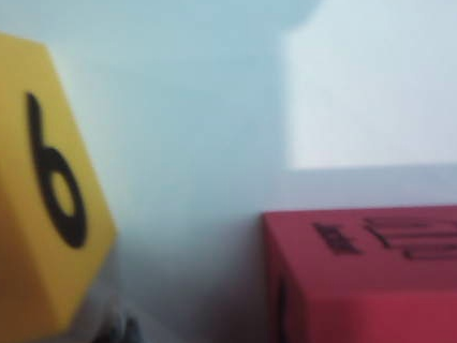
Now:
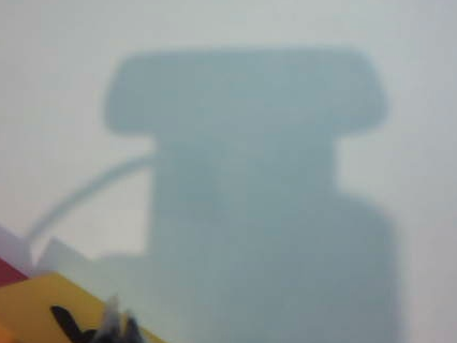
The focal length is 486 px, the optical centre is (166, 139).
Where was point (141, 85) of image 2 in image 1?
out of view
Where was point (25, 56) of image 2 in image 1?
out of view
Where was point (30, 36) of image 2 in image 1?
out of view
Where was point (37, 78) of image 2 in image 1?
out of view
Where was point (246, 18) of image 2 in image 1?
out of view
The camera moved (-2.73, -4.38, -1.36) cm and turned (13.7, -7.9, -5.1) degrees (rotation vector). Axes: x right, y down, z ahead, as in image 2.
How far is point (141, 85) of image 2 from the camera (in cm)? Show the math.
In image 1: out of view, so can't triangulate
Depth ≈ 15.4 cm
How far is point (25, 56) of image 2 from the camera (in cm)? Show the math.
In image 1: out of view, so can't triangulate
Depth ≈ 16.3 cm
